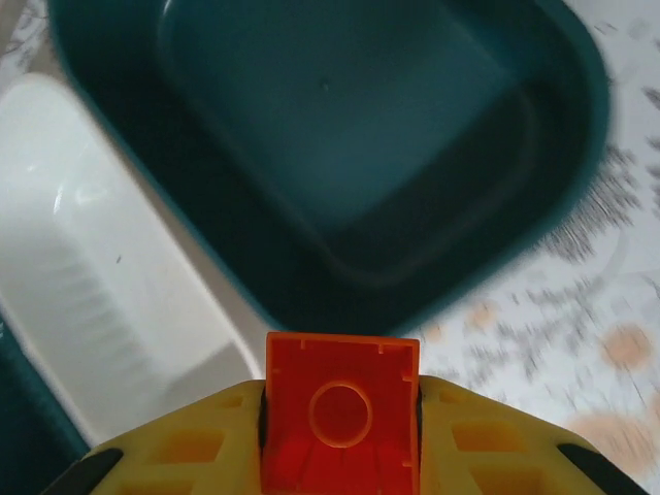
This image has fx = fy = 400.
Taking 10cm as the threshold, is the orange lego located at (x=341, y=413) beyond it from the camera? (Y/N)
N
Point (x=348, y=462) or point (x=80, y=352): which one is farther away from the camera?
point (x=80, y=352)
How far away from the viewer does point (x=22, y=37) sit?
~31.5cm
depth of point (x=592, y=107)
~12.1cm
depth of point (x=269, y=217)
~23.4cm
